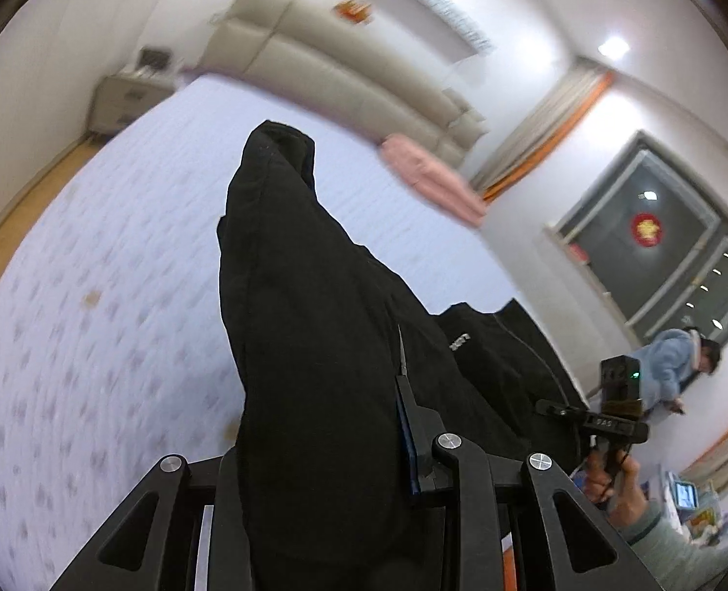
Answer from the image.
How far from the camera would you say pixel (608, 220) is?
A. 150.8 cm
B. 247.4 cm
A. 150.8 cm
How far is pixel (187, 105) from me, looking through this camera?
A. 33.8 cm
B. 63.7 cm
B. 63.7 cm
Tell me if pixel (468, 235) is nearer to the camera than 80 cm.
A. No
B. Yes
A. No
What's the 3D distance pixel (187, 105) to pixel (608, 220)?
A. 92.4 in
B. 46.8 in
A. 92.4 in
